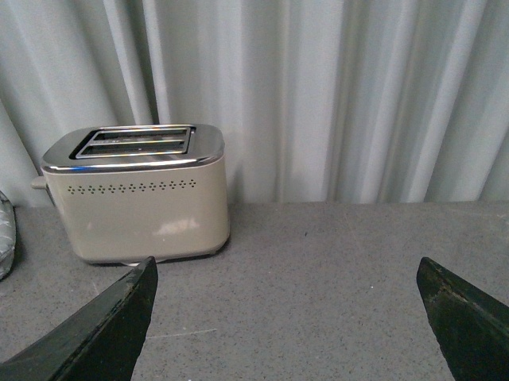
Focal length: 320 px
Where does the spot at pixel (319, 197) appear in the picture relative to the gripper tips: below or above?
In the picture, the spot at pixel (319, 197) is above the gripper tips.
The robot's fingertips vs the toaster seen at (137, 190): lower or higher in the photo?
In the photo, the robot's fingertips appear lower than the toaster seen at (137, 190).
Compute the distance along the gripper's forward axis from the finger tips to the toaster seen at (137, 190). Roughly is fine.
About 30 cm along the axis.
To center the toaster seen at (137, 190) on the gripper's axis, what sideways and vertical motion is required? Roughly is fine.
Go 17 cm left and 14 cm down.
